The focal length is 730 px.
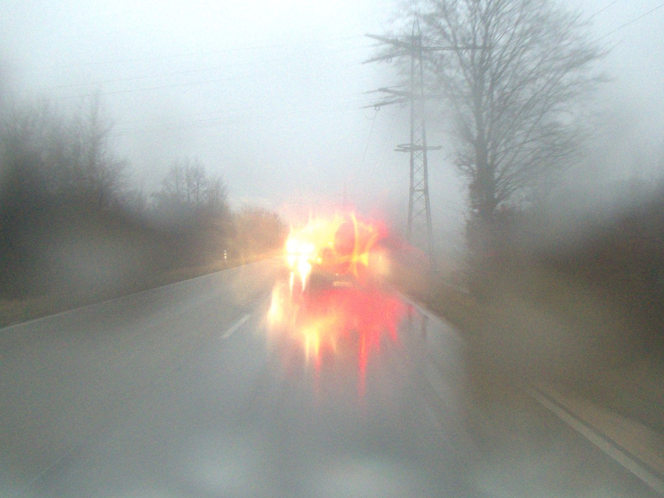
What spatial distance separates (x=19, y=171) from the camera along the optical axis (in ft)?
76.0

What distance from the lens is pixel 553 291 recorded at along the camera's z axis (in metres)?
16.4

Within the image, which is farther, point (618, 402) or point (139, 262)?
point (139, 262)

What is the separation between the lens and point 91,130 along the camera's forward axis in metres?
31.2

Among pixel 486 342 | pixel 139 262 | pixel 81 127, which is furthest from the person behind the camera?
pixel 139 262

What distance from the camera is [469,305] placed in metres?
17.0

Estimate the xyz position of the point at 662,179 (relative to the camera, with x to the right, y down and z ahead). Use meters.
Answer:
(5.39, -1.08, 11.74)

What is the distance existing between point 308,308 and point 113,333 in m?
5.90

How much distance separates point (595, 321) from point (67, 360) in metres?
9.02

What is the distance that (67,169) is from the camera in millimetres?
28312

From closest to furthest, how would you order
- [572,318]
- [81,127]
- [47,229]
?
[572,318], [47,229], [81,127]

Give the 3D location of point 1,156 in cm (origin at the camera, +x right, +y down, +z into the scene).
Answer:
(-1038, -278, 2312)

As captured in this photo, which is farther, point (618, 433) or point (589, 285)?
point (589, 285)

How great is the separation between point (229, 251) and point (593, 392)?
1501 inches

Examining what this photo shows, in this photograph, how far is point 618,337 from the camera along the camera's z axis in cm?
1200

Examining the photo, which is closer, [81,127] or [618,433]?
[618,433]

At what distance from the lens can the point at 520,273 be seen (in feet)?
62.9

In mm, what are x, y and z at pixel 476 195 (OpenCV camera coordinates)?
(5151, -1804, 25783)

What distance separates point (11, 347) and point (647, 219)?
951 cm

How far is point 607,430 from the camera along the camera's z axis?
6.11m

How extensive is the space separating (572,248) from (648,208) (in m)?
2.80

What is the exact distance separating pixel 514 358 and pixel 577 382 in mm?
1941

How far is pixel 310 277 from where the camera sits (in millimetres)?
17504
